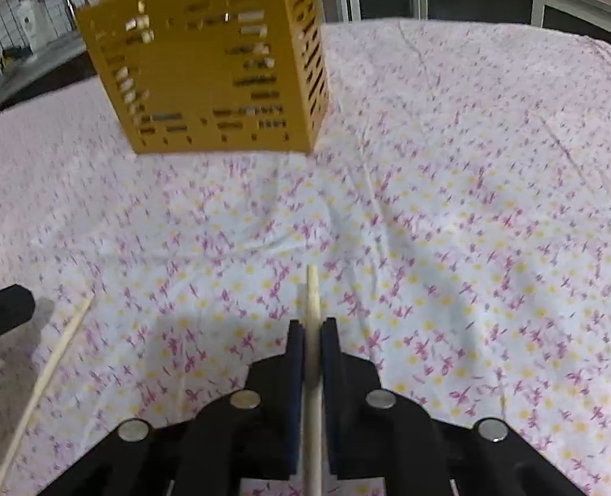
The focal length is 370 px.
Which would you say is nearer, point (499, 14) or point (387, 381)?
point (387, 381)

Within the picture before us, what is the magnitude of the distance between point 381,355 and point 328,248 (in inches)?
2.42

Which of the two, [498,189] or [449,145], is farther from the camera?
[449,145]

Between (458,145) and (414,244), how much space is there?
0.290 ft

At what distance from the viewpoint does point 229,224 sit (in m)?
0.202

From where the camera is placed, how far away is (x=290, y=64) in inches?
7.42

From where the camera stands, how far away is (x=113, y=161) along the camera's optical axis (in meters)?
0.269

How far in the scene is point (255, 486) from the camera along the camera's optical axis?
0.116m

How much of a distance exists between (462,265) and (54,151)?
0.381 metres

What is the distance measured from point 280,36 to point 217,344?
0.536 feet

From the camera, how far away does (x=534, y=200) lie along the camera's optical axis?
17.6 centimetres

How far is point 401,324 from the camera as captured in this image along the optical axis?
0.150 meters

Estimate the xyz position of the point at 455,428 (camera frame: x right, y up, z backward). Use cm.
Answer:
(3.5, -4.2, -7.2)

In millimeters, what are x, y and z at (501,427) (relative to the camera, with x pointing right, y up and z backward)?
(44, -41, -66)

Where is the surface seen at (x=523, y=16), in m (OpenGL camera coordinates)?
(0.638, 0.670, -0.757)

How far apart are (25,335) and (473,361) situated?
244mm

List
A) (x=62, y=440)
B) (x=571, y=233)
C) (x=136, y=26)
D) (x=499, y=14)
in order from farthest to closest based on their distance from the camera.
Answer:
(x=499, y=14)
(x=136, y=26)
(x=571, y=233)
(x=62, y=440)

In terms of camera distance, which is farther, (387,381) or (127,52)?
(127,52)

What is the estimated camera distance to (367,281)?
16.6 centimetres

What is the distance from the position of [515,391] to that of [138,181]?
0.264 metres

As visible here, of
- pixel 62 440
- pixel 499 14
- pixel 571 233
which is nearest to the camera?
pixel 62 440

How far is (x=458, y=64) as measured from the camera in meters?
0.288

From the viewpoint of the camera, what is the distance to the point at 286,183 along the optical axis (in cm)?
21.5
